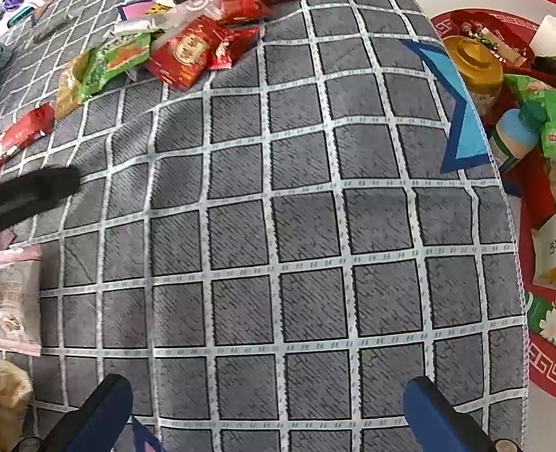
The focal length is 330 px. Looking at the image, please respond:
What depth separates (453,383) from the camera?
14.2 centimetres

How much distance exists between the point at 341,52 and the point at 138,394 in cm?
27.6

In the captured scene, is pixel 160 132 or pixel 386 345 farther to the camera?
pixel 160 132

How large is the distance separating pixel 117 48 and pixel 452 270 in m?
0.330

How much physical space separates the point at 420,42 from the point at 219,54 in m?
0.159

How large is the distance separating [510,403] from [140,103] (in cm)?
34.0

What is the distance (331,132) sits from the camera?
0.198 m

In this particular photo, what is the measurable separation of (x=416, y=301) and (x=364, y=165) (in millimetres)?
84

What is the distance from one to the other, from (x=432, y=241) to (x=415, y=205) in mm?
23

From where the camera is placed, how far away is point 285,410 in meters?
0.154

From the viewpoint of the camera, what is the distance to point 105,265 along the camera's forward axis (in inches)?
7.84

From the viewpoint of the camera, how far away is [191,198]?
7.98 inches

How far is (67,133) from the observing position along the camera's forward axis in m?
0.249

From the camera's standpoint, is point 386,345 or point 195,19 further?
point 195,19

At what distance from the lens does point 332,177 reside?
19.0 cm

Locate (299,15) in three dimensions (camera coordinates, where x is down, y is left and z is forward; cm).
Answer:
(-18.4, -2.0, 23.6)

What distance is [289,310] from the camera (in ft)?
0.562

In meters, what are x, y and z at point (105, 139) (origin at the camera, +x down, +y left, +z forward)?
(-0.077, 0.140, 0.235)

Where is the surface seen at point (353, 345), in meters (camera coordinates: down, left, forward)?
(0.062, -0.041, 0.159)

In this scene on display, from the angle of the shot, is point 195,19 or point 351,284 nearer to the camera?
point 351,284

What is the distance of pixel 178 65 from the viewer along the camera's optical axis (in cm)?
23.4
